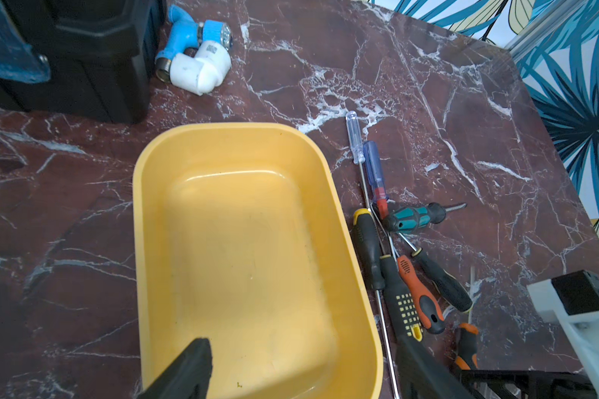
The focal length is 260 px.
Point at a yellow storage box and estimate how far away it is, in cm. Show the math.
Pixel: (143, 252)
Edge pixels: (137, 284), (360, 273)
Size in pixels = √((360 - 137)² + (284 - 273)²) = 223 px
Real size ≈ 16.5 cm
Depth = focal length · real size / size in pixels = 260 · 16.5 / 223 = 19.2 cm
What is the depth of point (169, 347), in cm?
20.6
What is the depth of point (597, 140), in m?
0.525
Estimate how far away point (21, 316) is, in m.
0.193
